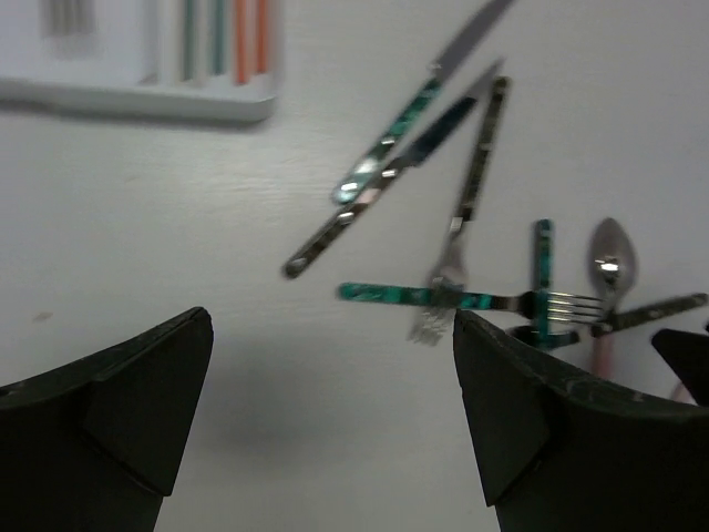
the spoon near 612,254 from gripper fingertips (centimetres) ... 31.0
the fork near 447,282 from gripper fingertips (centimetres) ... 19.8
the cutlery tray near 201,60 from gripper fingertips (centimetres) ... 21.8
